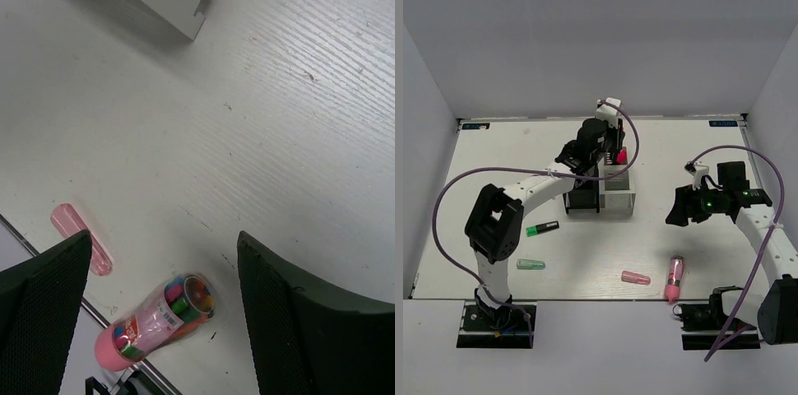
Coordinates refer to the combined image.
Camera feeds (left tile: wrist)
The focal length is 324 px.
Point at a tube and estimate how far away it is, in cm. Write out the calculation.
Location: (156, 322)
Opposite edges: (141, 304), (168, 343)
Span in pixels = sqrt((168 - 141)**2 + (343 - 304)**2) = 47 px
Physical span ~ 3.8 cm
Distance = focal length * physical span / span in pixels = 324 * 3.8 / 47 = 26.2 cm
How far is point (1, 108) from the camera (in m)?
0.361
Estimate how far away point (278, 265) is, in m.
0.103
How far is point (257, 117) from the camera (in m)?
0.244
